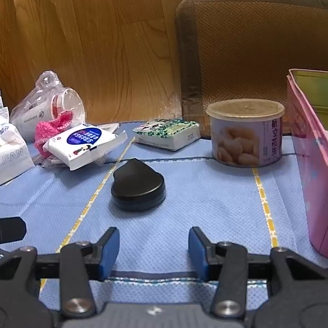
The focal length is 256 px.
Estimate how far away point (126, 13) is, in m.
0.445
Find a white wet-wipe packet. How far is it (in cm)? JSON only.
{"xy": [84, 141], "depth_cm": 31.7}
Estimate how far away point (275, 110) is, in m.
0.243
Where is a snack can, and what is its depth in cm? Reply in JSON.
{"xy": [246, 132], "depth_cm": 24.0}
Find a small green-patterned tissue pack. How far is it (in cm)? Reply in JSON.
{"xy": [166, 128], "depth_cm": 32.8}
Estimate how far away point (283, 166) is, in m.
0.244
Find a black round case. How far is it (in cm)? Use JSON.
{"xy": [136, 183], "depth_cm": 23.2}
